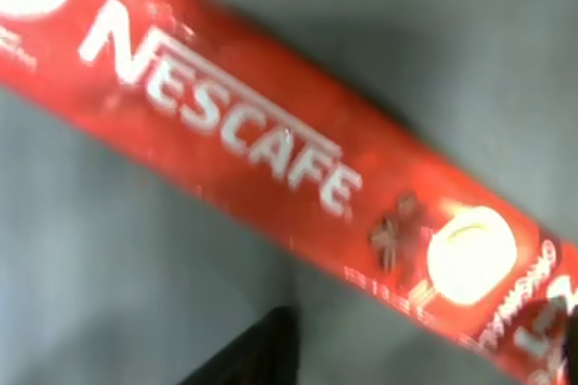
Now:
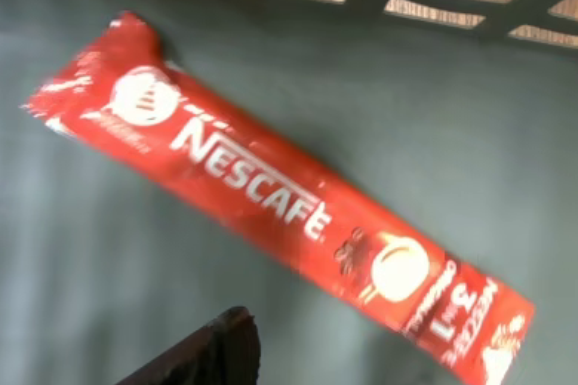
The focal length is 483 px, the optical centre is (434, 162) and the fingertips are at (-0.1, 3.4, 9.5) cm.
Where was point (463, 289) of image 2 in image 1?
[564, 284]
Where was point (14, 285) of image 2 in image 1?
out of view
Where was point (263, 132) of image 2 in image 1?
[236, 28]
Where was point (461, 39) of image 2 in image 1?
out of view
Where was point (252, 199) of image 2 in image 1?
[232, 148]
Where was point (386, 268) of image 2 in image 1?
[447, 255]
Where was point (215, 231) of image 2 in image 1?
[181, 202]
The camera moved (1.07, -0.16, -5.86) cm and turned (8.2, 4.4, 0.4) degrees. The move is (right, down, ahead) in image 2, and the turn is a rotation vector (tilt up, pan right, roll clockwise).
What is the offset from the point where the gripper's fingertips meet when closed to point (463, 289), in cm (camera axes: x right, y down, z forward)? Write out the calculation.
Match in image 1: (564, 284)
Lens distortion: small
Without the rotation = (564, 284) rotated by (-8.2, -4.4, -0.4) degrees = (531, 357)
Disparity in x = 531 - 463 = 68 px
Pixels from centre = 531 - 434 = 97 px
Depth = (focal length * move right - pixels from centre * move ahead) / disparity = (483 * 1.07 - 97 * (-5.86)) / 68 = (516.81 - (-568.42)) / 68 = 1085.23 / 68 = 16.0 cm
Right of the camera = (x - centre x) * depth / focal length = (463 - 434) * 16.0 / 483 = 1.0 cm
Down from the camera = (y - centre y) * depth / focal length = (289 - 162) * 16.0 / 483 = 4.2 cm
From the fingertips = (right, down, depth) - fingertips = (1.0, 4.2, 16.0) - (-0.1, 3.4, 9.5) = (1.1, 0.8, 6.5) cm
Between the fingers? no
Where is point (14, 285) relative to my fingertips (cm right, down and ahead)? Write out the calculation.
Match in image 1: out of view, so can't triangulate
Depth by eye ≈ 13.0 cm
Right of the camera ≈ -11.5 cm
Down from the camera ≈ 3.3 cm
From the fingertips = (right, down, depth) - fingertips = (-11.5, 3.3, 13.0) - (-0.1, 3.4, 9.5) = (-11.4, -0.1, 3.5) cm
Between the fingers? no
